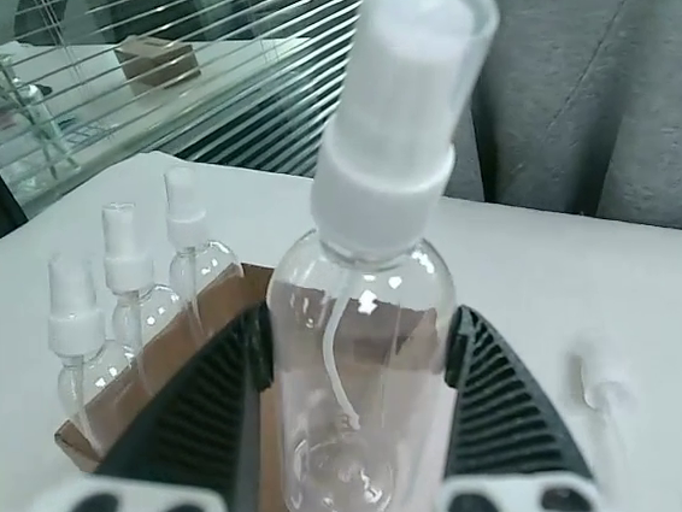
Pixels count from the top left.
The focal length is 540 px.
The photo places the point at [529, 237] at a depth of 17 in.
Between the point at [30, 35] and the point at [680, 459], the lens is nearest to the point at [680, 459].
Depth comparison of the point at [539, 52] and the point at [142, 375]: the farther is the point at [539, 52].
From the camera's viewpoint, the farther of the point at [664, 134] and the point at [587, 442] is the point at [664, 134].
